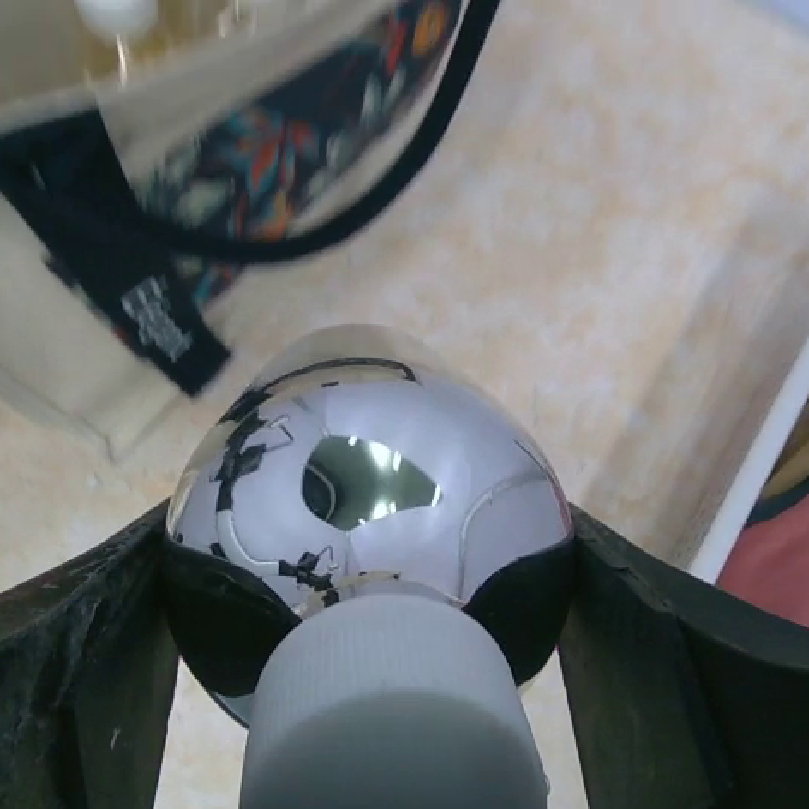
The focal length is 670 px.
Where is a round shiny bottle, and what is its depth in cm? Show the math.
Location: (362, 463)
Opposite edges: (168, 541), (559, 487)
Apparent size = sqrt((559 - 168)^2 + (541 - 487)^2) = 395 px
Physical size: about 6.8 cm
Depth = focal length * physical size / apparent size = 670 * 6.8 / 395 = 11.5 cm
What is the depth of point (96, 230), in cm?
23.7
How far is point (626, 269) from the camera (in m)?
0.461
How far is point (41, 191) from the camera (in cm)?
20.5
